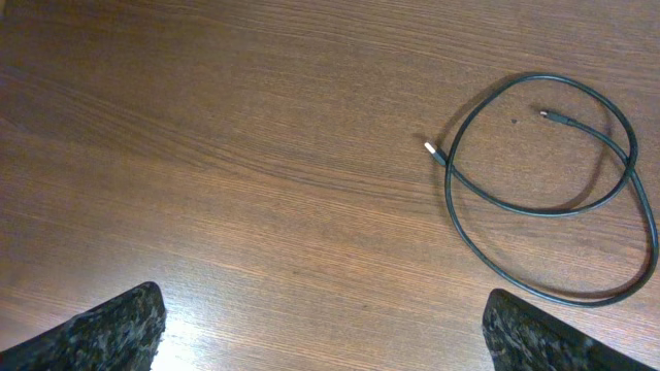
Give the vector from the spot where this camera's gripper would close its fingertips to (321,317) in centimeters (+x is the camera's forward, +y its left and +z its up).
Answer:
(26.3, 0.9, -10.8)

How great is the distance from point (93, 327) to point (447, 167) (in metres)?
0.337

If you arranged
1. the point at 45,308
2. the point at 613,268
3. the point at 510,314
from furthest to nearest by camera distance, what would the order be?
the point at 45,308, the point at 613,268, the point at 510,314

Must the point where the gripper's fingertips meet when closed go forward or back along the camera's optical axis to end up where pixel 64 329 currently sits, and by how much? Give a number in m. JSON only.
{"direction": "back", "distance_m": 0.030}

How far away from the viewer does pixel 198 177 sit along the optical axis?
384mm

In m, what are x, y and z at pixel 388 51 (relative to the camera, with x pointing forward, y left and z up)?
(0.374, -0.064, 0.151)

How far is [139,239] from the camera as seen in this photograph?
385 mm

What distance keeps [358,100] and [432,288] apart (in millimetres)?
217

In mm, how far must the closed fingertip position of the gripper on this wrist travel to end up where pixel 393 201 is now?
274

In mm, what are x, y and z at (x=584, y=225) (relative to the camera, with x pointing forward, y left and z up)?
(339, -259, -40)

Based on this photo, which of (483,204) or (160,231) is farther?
(160,231)

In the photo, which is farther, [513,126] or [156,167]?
[156,167]

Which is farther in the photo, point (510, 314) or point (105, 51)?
point (105, 51)

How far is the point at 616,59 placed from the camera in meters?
0.349

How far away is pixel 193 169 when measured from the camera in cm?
38.5

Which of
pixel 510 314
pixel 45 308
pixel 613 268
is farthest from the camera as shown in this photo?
pixel 45 308

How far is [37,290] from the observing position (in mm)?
393

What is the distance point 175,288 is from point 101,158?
0.180 m

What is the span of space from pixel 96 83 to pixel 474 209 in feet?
1.533

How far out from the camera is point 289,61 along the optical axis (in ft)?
1.262

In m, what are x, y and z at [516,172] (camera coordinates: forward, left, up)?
(0.350, -0.194, 0.014)

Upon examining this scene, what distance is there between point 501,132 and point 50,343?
385 mm

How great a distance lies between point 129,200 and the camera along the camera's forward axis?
390mm

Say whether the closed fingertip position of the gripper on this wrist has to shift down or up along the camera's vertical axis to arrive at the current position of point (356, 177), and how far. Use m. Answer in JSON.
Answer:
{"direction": "up", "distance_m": 0.043}

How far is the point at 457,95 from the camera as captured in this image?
1.189 feet

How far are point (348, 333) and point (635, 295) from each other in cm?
29.0

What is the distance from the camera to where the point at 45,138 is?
1.337 feet
